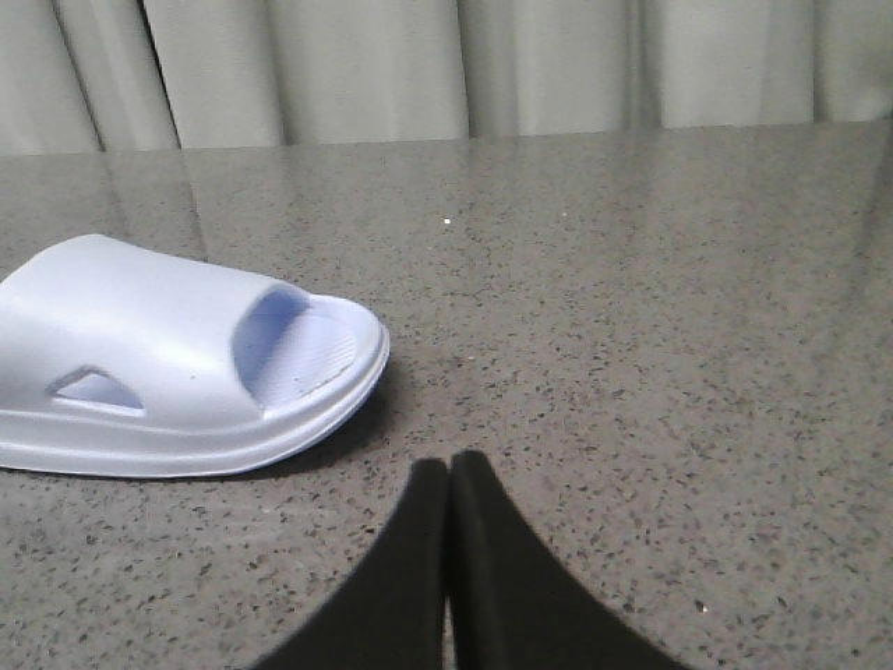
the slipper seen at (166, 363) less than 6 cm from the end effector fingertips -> nope
